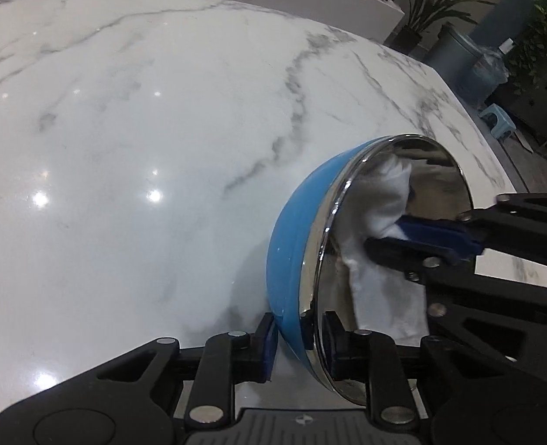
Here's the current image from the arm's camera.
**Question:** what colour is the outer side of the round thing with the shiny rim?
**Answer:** It's blue.

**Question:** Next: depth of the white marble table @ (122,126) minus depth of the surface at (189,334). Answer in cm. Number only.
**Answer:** 5.0

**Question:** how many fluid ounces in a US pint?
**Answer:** 16 US fluid ounces

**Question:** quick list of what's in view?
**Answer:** A marble-patterned surface, a round metal-rimmed object, some crumpled white material, black gripper parts, and a plant with some containers in the background.

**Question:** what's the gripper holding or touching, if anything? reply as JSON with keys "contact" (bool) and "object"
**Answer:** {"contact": true, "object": "round blue object with a shiny metal rim"}

